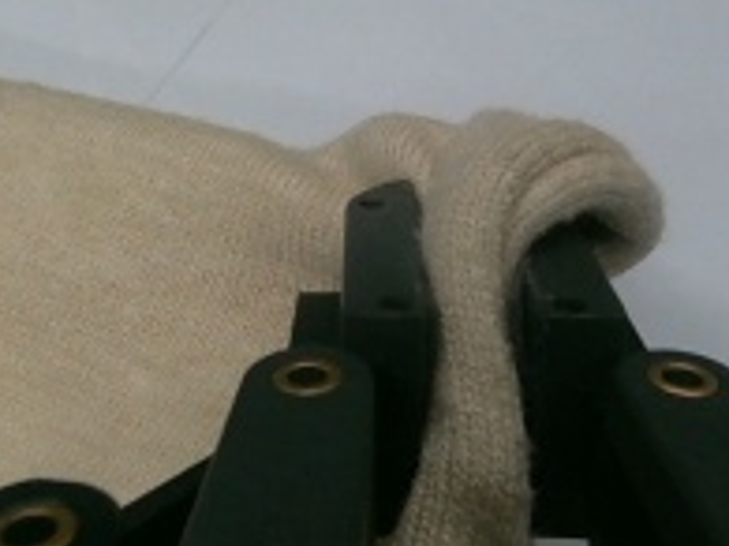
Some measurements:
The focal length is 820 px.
which of pixel (644,162) and pixel (472,222) does the camera see from farther away pixel (644,162)
Looking at this photo, what's the depth of pixel (338,102)? approx. 6.8 in
Camera-to-pixel (226,132) range? approx. 5.5 in
For this image, determine the depth of pixel (84,402). approx. 4.6 in
Who is nearer to the camera, pixel (708,1) or pixel (424,334)? pixel (424,334)
I'd like to know the distance between pixel (708,1) and pixel (84,402). approx. 6.5 in
